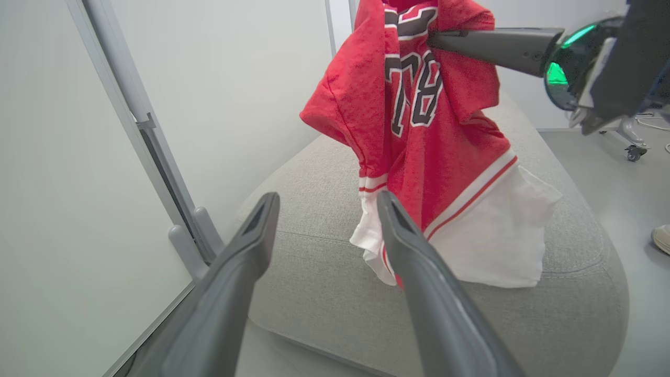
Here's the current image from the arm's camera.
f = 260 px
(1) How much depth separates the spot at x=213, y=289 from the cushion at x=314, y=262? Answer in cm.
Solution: 28.4 centimeters
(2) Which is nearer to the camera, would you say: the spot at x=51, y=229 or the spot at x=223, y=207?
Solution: the spot at x=51, y=229
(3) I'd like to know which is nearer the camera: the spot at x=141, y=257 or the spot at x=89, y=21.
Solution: the spot at x=89, y=21
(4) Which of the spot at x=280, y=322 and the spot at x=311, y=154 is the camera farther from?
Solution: the spot at x=311, y=154
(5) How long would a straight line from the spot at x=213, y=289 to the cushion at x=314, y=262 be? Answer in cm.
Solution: 29.6 centimeters
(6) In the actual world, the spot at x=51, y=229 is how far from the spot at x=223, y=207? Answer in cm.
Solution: 38.6 centimeters
